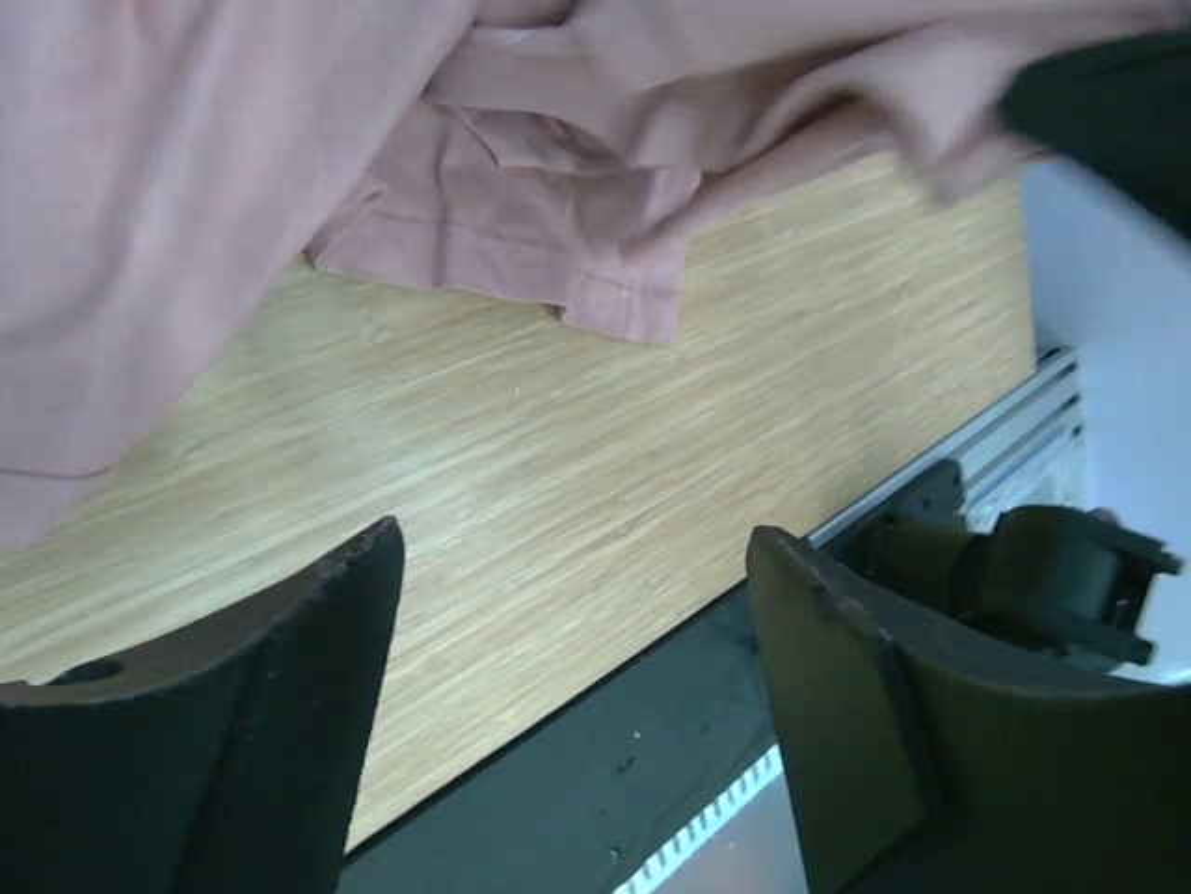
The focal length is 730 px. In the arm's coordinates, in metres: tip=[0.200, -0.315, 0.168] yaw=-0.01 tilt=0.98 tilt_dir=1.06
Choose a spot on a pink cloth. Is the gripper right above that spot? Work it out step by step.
Pink cloth: pixel (188, 140)
Spot straight below the gripper: (344, 480)
Error right in the image ≈ -0.049 m
Error up in the image ≈ 0.114 m
Image right, in the arm's axes = (cos(yaw), sin(yaw)) = (cos(-0.01), sin(-0.01)) = (1.000, -0.010)
Image up, in the arm's axes = (-sin(yaw), cos(yaw)) = (0.010, 1.000)
Move = error right · image right + error up · image up = -0.049 · (1.000, -0.010) + 0.114 · (0.010, 1.000) = (-0.048, 0.114) m
New position = tip + move = (0.200, -0.315) + (-0.048, 0.114) = (0.152, -0.201) m
Length of the move = √((-0.048)² + 0.114²) = 0.124 m
Lined up (within 0.02 m)? 0.124 ≥ 0.02, so no
